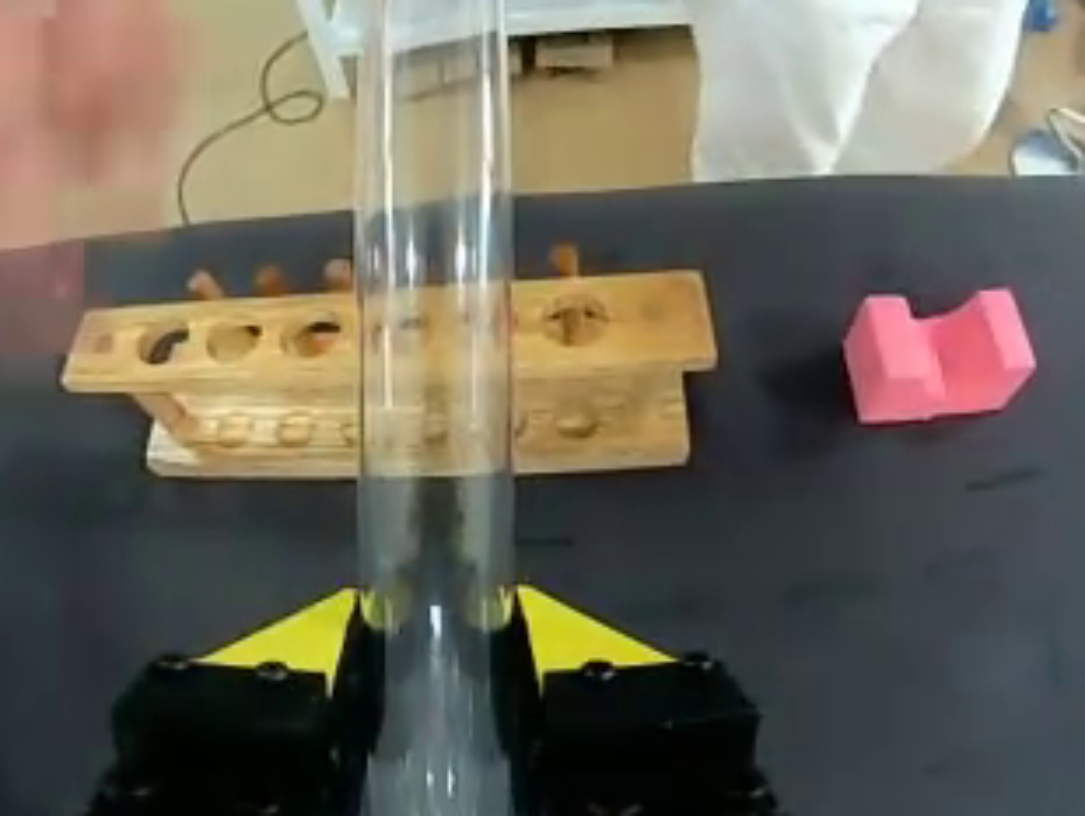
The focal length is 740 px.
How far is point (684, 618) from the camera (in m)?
0.259
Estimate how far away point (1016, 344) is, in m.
0.252
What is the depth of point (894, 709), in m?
0.220
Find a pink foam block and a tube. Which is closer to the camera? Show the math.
Pink foam block: pixel (960, 362), depth: about 27.1 cm
Tube: pixel (428, 75), depth: about 10.4 cm
Depths: 10.4 < 27.1
Closer to the camera: tube
